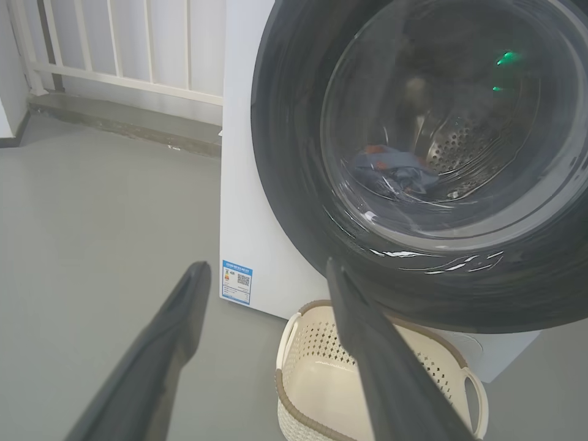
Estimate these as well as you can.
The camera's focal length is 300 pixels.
**Question:** Checking: how far is the clothes @ (393,174) from my camera right now, in cm?
**Answer:** 52.1 centimeters

**Question:** In this photo, does the white railing @ (149,43) lie less than 300 centimeters from the point the shot was taken from?
**Answer:** yes

**Question:** Estimate the distance between the camera and the point at (446,53). Measure in cm.
**Answer:** 39.4 centimeters

**Question:** How big is the depth gap between the point at (48,312) and the point at (307,32), in cm?
**Answer:** 17.5 centimeters

**Question:** Compared with the point at (144,271), is the point at (266,124) closer to the camera?
**Answer:** yes

**Question:** In this picture, how far from the camera is the point at (152,303), in cm?
**Answer:** 64.0 centimeters

**Question:** Tell me the distance from the camera to the point at (391,168). Measure in cm.
**Answer:** 51.8 centimeters

**Question:** Tell me how far it is between the point at (48,312) and the clothes @ (393,174). Measure in cm.
**Answer:** 72.7 centimeters

